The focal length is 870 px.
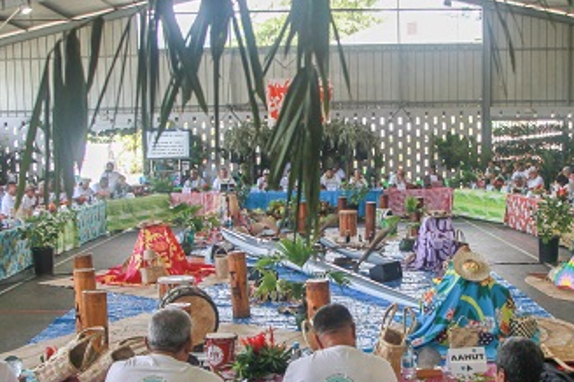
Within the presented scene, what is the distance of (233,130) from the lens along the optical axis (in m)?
22.9

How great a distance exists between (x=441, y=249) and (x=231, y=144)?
421 inches

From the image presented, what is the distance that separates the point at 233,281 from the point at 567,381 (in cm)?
512

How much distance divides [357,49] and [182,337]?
74.0 feet

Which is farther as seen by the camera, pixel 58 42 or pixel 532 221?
pixel 532 221

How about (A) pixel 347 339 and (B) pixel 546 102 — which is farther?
(B) pixel 546 102

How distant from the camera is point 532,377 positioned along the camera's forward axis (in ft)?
10.4

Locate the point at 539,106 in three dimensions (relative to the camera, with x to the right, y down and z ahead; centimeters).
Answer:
(745, -249, 2537)

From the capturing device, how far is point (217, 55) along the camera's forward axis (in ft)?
4.48

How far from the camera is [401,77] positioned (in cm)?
2554

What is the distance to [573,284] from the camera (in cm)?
1017

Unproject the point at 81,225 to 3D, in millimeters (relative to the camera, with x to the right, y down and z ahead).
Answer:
(-3691, 628, 15860)

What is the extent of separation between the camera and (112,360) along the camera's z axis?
417 centimetres

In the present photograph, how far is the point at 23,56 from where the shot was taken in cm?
2610

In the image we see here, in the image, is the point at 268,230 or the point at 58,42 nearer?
the point at 58,42

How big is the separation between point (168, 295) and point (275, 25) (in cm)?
491

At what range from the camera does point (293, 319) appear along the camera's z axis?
8.45m

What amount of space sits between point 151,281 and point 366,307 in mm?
2929

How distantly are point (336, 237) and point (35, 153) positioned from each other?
11470mm

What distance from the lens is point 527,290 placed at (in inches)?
405

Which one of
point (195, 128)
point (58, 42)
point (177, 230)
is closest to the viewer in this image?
point (58, 42)

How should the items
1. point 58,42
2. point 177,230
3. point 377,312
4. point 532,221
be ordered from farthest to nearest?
1. point 532,221
2. point 177,230
3. point 377,312
4. point 58,42

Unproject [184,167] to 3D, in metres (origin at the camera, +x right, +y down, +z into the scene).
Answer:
(-2.59, -0.58, 22.35)
